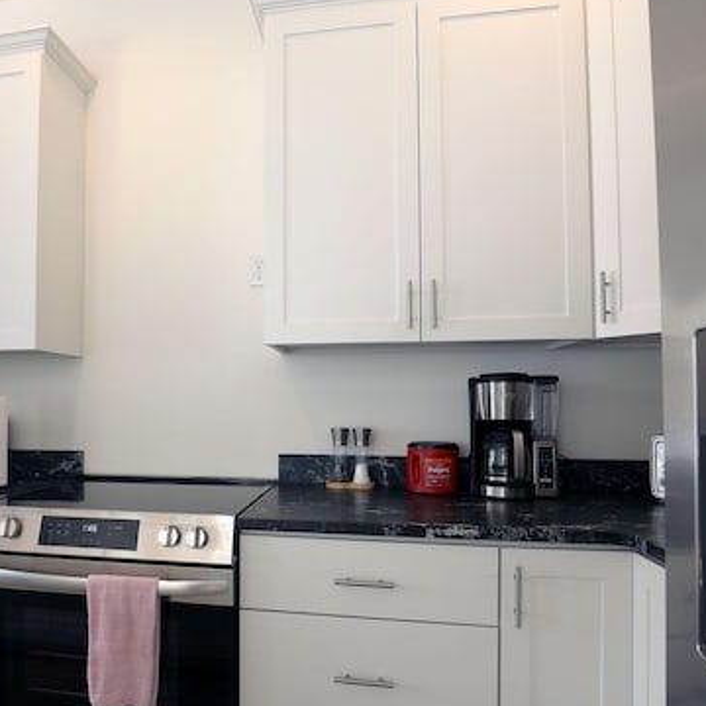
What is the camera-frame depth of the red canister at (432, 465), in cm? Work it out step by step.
Opposite edges: (432, 441), (432, 495)
True size parallel to the image plane ≈ 17.1 cm
Apparent size = 495 − 441 = 54 px
Focal length ≈ 640 px
Distance from the camera = focal length × true size ÷ apparent size = 640 × 17.1 ÷ 54 = 202.7 cm
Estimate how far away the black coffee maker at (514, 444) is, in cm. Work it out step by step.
Opposite edges: (513, 373), (513, 499)
True size parallel to the image plane ≈ 37.6 cm
Apparent size = 499 − 373 = 126 px
Distance from the camera = focal length × true size ÷ apparent size = 640 × 37.6 ÷ 126 = 191.0 cm
